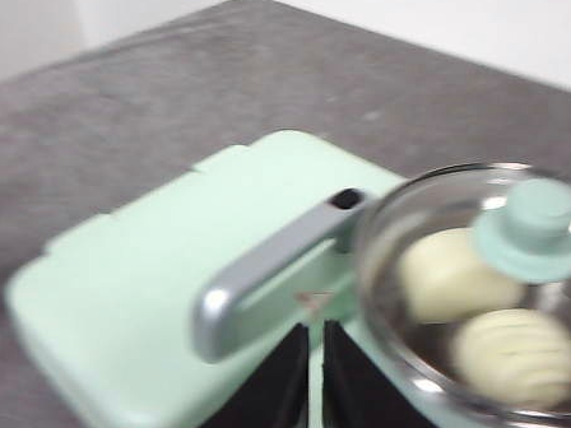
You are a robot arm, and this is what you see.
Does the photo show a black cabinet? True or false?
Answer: false
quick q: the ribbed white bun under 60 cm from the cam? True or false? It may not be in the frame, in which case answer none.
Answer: true
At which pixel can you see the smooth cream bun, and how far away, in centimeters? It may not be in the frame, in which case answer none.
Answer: (446, 275), 30.0 cm
